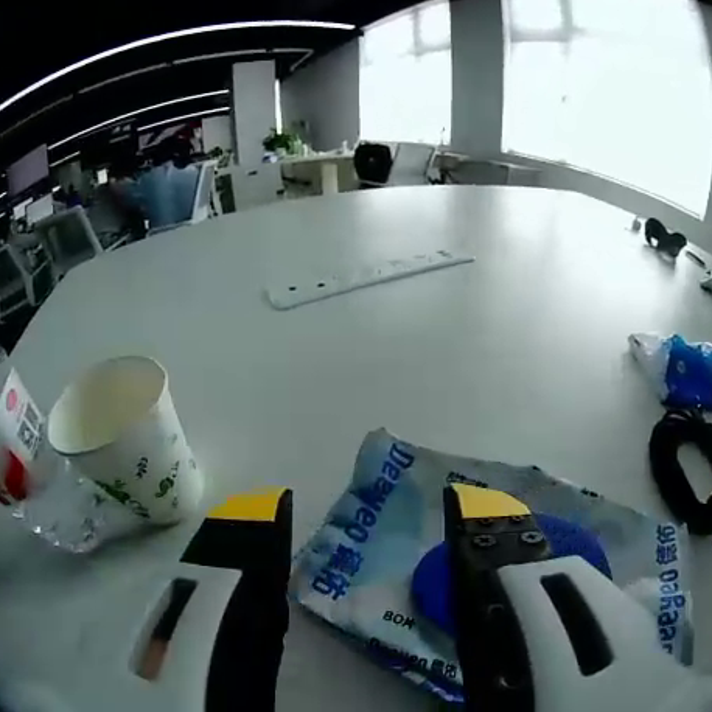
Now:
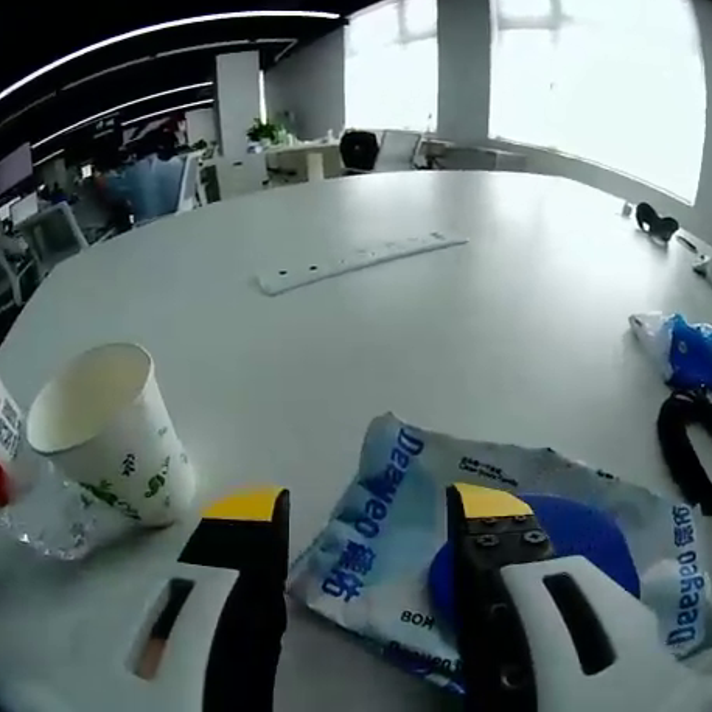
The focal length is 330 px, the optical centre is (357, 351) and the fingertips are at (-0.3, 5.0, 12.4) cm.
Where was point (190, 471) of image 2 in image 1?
[197, 475]
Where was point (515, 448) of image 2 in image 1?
[501, 465]
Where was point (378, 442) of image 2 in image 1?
[371, 455]
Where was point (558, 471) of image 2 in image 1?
[543, 489]
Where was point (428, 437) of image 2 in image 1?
[418, 452]
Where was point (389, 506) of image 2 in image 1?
[378, 514]
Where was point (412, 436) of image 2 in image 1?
[404, 450]
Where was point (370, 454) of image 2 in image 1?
[363, 466]
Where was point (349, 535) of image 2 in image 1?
[340, 539]
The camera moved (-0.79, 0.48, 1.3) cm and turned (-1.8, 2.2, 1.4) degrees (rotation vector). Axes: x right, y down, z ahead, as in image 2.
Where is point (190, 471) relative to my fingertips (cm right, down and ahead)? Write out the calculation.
In image 1: (197, 475)
Lens distortion: too large to triangulate
Depth by eye ≈ 15.6 cm
Right of the camera ≈ -9.2 cm
Down from the camera ≈ 6.6 cm
From the fingertips = (right, down, depth) - fingertips = (-9.2, 6.6, 15.6) - (-0.3, 5.0, 12.4) = (-8.9, 1.6, 3.2) cm
Would the fingertips close on that exact spot? no
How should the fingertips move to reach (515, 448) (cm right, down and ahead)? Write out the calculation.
In image 1: (501, 465)
Lens distortion: noticeable, but triangulation still works here
With the camera's turn undone = (501, 465) rotated by (1.8, -2.2, -1.4) degrees = (487, 449)
Parallax in x = 487 - 515 = -28 px
Pixels from centre = 487 - 357 = 130 px
Depth = (focal length · move right - pixels from centre · move ahead) / parallax = (330 · (-0.79) - 130 · 1.3) / (-28) = (-260.7 - 169) / (-28) = -429.7 / (-28) = 15.3 cm
Right of the camera ≈ 8.2 cm
Down from the camera ≈ 5.1 cm
From the fingertips = (right, down, depth) - fingertips = (8.2, 5.1, 15.3) - (-0.3, 5.0, 12.4) = (8.5, 0.1, 2.9) cm
Would the fingertips close on that exact spot? no
